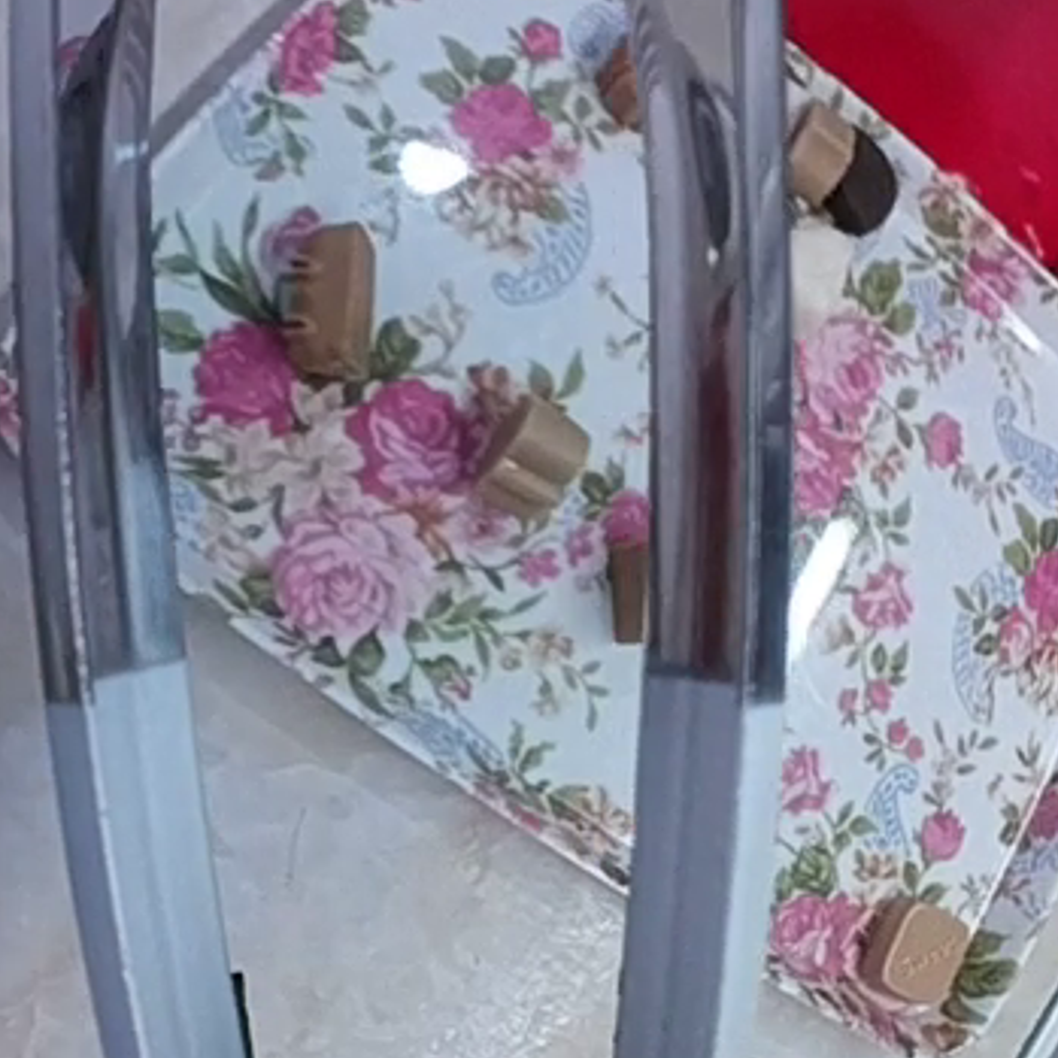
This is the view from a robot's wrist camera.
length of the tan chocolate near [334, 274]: 0.032 metres
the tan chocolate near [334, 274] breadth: 0.019 metres
